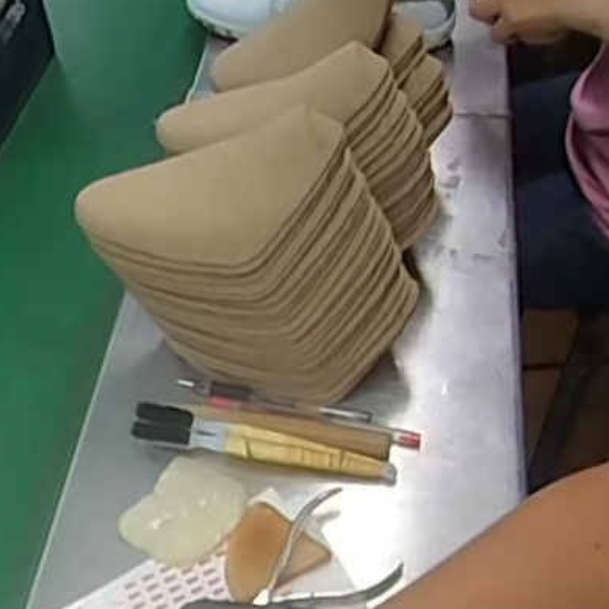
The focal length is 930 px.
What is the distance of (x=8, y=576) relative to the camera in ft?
1.87

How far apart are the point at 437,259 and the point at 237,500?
261 millimetres

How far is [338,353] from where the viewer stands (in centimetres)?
60.4

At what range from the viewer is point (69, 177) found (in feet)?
2.70

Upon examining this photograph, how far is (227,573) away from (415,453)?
14.6cm

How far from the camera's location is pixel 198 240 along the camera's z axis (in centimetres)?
54.2

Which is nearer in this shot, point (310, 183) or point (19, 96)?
point (310, 183)

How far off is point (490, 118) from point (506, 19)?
0.10 m

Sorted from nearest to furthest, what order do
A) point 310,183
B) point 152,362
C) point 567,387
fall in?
point 310,183 → point 152,362 → point 567,387

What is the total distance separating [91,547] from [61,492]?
0.05 m

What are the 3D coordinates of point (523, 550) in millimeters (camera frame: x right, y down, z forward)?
(94, 106, 392)

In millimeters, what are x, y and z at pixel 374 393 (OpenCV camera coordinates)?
(48, 61, 633)

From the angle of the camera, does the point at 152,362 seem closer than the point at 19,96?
Yes

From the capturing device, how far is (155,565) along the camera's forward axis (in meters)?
0.55

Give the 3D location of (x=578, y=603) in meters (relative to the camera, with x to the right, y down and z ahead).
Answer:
(0.113, 0.124, 0.376)

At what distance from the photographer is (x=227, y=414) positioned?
2.026 feet

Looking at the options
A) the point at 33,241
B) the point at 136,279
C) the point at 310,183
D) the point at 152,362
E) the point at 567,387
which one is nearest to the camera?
the point at 310,183

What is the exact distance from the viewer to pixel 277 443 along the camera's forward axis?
59.5 cm

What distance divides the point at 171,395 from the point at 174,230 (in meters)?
0.14

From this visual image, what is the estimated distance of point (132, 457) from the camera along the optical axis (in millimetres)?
620

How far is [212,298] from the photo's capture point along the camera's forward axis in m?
0.56

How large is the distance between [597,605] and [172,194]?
12.84 inches

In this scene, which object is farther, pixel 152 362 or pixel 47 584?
pixel 152 362
